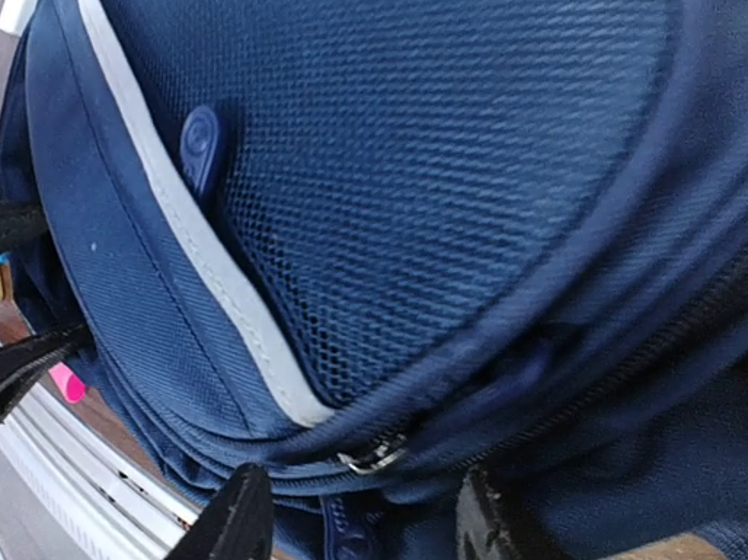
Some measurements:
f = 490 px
[request] Before grasping the navy bag near column 421, row 173, what lateral and vertical alignment move is needed? Tell me briefly.
[reply] The move is 0.3 inches right and 2.5 inches up.
[request] Depth estimate for the navy bag near column 421, row 173, please. Tell me briefly.
[reply] 3.0 inches.
